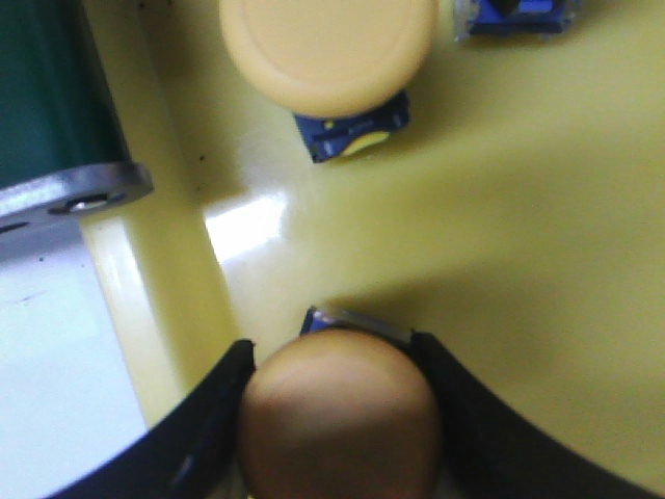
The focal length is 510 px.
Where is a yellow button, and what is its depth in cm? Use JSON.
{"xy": [326, 57], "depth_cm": 8.8}
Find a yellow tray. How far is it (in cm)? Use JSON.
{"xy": [500, 229], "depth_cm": 16.4}
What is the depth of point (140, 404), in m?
0.14
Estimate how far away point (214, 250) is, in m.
0.17
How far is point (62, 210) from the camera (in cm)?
10.8
